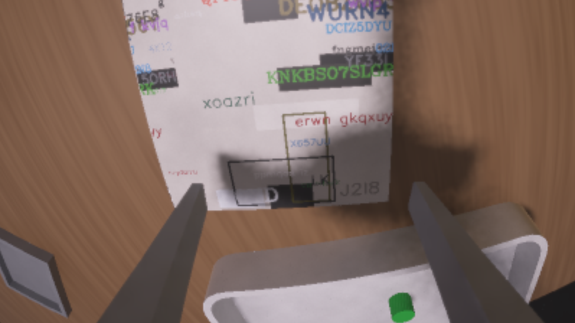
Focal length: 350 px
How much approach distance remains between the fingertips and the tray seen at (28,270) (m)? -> 0.059 metres
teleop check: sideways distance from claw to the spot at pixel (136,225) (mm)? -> 131 millimetres left
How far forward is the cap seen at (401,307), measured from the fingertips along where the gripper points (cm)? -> 2.5 centimetres
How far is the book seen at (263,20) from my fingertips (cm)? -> 8.6 centimetres
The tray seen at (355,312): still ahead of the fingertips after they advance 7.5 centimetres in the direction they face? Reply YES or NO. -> NO
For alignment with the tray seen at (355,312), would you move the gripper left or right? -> right
